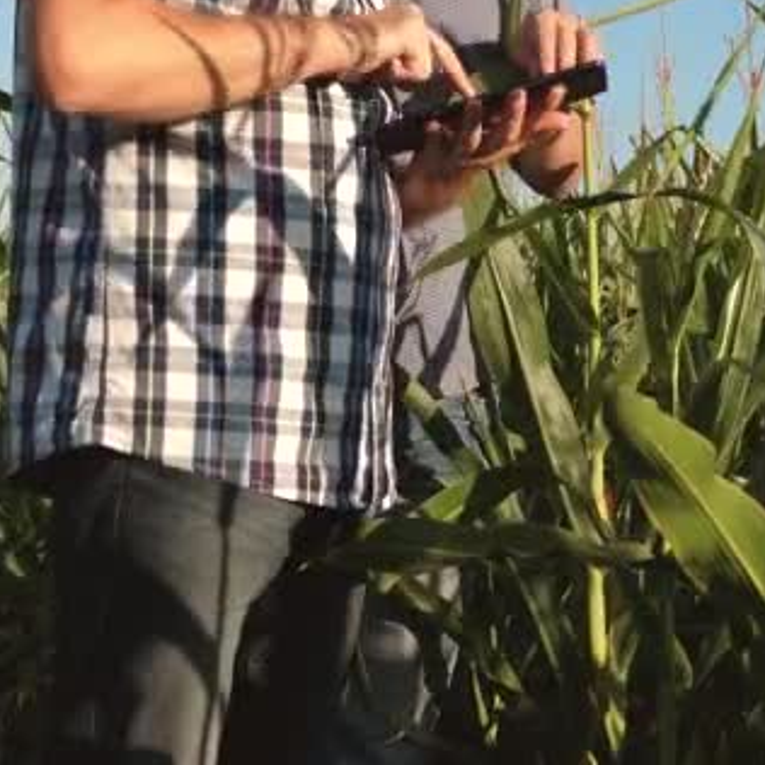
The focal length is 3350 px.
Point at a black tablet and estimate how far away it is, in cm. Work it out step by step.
Position in the image: (490, 105)
Opposite edges: (376, 139), (606, 73)
Size in pixels = sqrt((606 - 376)^2 + (139 - 73)^2) = 239 px
True size: about 21.3 cm
Distance from the camera = focal length * true size / size in pixels = 3350 * 21.3 / 239 = 298.6 cm
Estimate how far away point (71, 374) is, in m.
2.849
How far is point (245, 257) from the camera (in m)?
2.865
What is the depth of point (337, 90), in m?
2.937
